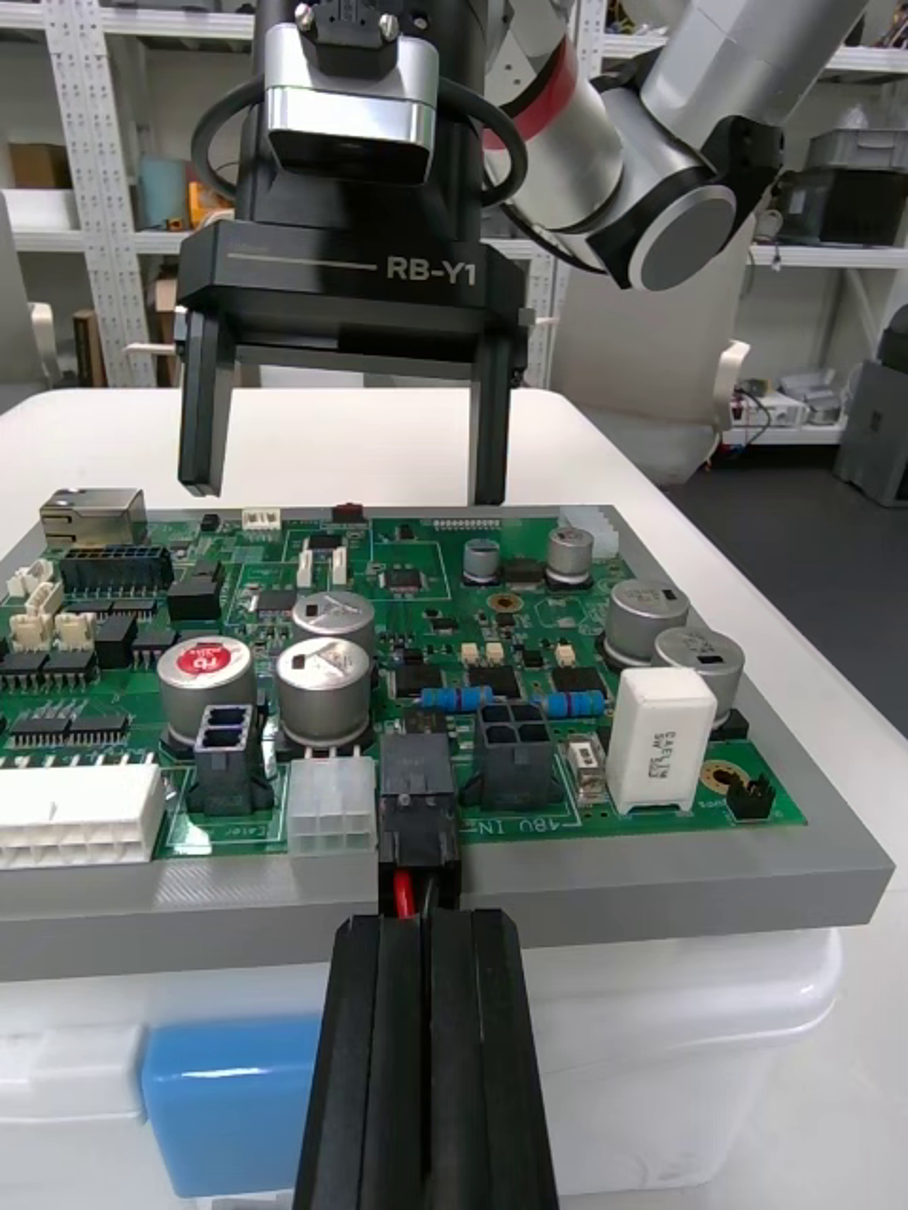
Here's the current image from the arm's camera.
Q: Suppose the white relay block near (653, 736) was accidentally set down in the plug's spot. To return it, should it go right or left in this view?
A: Right
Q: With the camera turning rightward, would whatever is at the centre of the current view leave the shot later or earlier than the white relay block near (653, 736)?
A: Earlier
